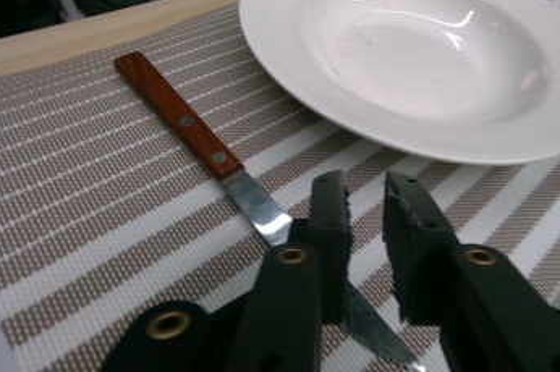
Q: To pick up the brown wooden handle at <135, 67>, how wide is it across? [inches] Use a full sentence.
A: To grasp the brown wooden handle at <135, 67>, the gripper must open about 0.5 in.
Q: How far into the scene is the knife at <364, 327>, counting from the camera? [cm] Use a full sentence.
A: The camera sees the knife at <364, 327> at a depth of 13.2 cm.
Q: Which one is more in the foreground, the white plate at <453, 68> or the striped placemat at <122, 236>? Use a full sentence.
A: Comparing how far the white plate at <453, 68> and the striped placemat at <122, 236> are from the camera, the nearer is the striped placemat.
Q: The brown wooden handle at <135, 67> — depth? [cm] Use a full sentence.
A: In camera coordinates, the brown wooden handle at <135, 67> has a depth of 18.3 cm.
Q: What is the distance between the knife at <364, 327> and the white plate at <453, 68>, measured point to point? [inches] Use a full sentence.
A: In the real scene, the knife at <364, 327> and the white plate at <453, 68> are separated by 6.7 in, point to point.
